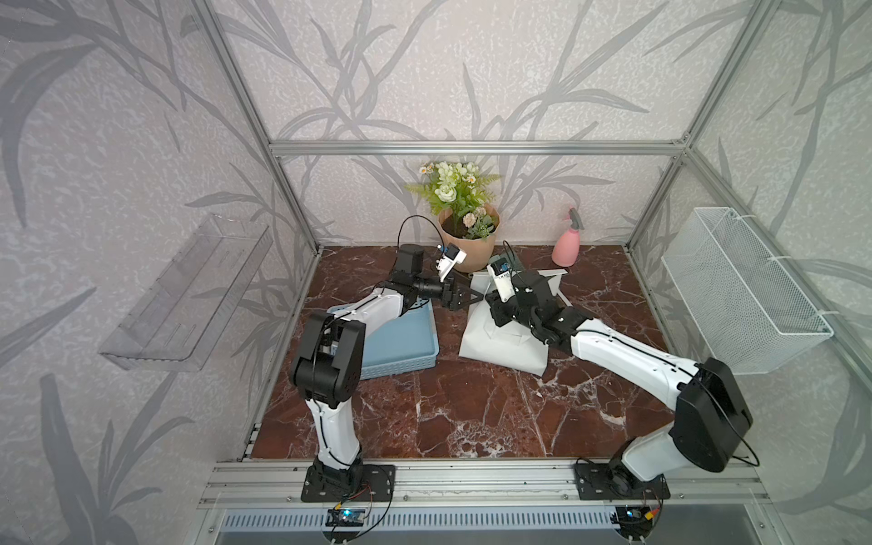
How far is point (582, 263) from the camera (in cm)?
119.2
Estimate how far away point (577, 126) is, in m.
0.944
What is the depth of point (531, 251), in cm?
122.2
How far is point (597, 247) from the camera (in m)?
1.232
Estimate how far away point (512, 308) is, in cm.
71.7
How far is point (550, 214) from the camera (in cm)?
118.5
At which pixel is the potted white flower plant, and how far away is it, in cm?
(460, 193), 94.3 cm
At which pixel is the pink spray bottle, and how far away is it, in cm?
(566, 253), 114.6 cm
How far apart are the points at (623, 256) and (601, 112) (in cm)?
52.7
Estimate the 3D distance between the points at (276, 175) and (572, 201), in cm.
94.9
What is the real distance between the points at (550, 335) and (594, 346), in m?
0.080
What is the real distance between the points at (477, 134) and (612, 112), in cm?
37.3
